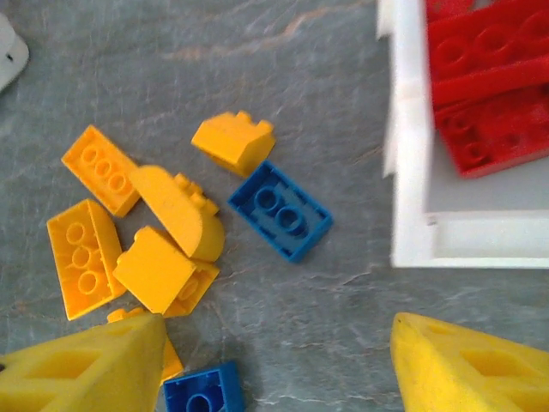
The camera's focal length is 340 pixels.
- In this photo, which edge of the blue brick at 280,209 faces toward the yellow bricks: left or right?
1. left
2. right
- 1
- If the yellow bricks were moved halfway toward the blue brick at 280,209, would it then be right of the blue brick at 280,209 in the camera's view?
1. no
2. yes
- 1
